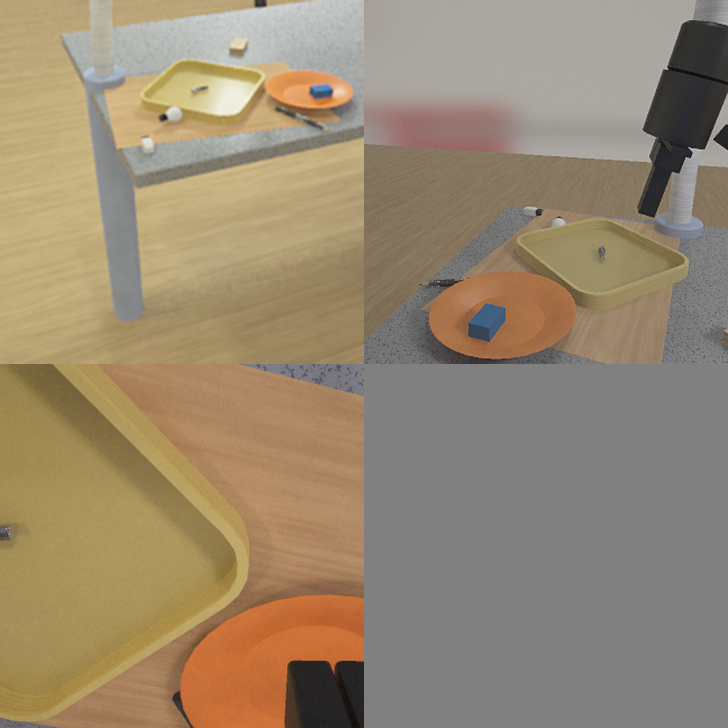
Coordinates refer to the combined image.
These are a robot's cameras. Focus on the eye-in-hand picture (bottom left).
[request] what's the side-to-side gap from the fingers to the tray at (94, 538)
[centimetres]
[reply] 9.8 cm to the left
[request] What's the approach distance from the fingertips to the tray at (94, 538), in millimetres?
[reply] about 148 mm
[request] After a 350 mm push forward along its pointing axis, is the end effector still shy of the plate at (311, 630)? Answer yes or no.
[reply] no
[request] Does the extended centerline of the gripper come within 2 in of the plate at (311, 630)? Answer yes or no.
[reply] no
